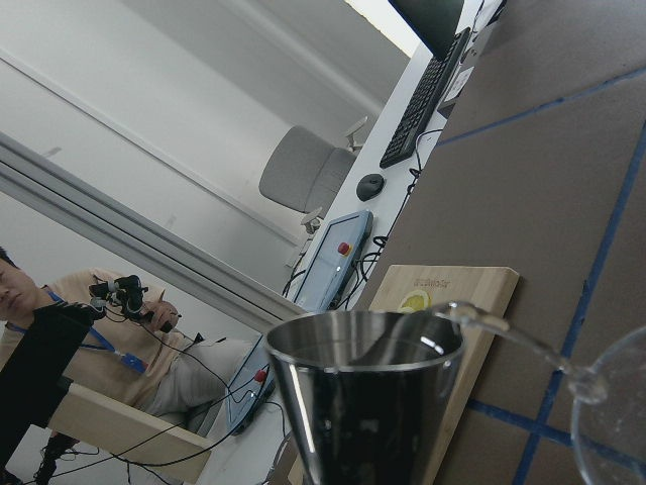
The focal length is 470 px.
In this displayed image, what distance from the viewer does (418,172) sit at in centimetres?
90.3

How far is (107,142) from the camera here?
2425 millimetres

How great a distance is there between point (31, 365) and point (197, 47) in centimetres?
207.0

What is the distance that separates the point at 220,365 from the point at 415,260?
986mm

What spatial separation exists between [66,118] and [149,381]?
4.881 ft

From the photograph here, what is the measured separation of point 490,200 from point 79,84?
2427 mm

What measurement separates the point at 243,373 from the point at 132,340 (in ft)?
1.969

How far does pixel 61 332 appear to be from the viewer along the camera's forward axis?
3.708 ft

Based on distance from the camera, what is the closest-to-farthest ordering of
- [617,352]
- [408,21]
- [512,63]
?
1. [617,352]
2. [512,63]
3. [408,21]

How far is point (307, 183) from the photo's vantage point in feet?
7.682

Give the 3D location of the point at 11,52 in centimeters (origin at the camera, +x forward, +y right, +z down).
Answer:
(227.2, -152.1, -94.2)

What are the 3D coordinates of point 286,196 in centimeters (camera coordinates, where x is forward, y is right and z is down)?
(228.1, -18.2, -23.6)

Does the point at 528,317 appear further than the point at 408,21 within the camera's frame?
No

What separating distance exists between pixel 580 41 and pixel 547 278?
36.9cm

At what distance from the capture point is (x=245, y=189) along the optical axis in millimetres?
2707

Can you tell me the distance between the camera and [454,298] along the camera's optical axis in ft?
1.740

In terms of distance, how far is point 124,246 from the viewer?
2.019 ft

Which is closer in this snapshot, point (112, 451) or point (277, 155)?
point (112, 451)

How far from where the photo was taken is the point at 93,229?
602 mm

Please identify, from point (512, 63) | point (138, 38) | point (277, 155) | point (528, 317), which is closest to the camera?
point (528, 317)

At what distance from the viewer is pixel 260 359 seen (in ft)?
4.013

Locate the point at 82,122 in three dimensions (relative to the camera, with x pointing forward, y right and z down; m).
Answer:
(2.382, -1.226, -0.622)

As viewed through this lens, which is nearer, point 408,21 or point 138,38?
point 408,21
